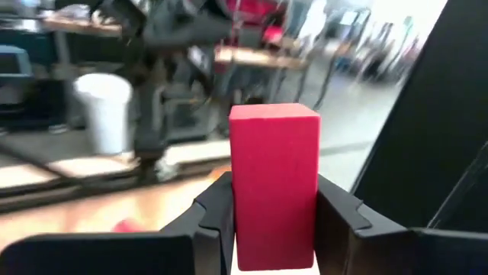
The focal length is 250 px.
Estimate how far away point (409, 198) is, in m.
1.379
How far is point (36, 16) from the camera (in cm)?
194.3
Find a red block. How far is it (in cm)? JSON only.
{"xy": [275, 129], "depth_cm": 8.0}
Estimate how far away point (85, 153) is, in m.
2.078
